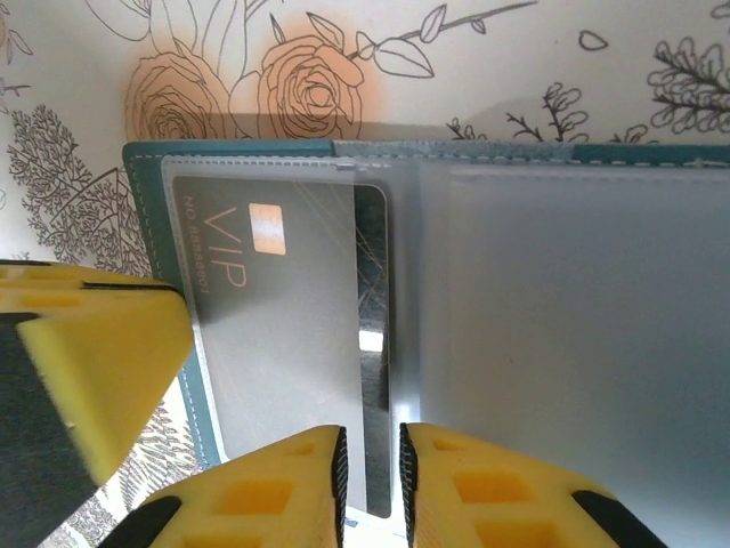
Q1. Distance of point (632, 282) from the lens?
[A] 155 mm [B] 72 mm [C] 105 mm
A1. B

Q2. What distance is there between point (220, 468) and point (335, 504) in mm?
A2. 20 mm

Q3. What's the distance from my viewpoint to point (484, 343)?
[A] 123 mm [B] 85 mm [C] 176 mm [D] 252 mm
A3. B

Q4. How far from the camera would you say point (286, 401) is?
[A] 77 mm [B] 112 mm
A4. B

